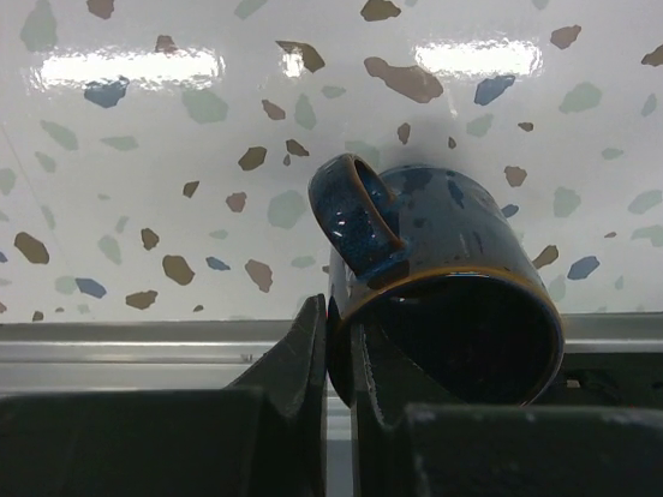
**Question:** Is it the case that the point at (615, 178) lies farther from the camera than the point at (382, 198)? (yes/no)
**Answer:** Yes.

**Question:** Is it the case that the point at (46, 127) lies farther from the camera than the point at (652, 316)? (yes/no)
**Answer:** No.

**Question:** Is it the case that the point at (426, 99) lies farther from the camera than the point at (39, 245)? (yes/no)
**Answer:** No.

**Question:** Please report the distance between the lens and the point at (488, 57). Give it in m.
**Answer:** 0.171 meters.

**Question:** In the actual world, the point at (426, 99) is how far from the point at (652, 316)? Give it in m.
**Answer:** 0.174 meters.

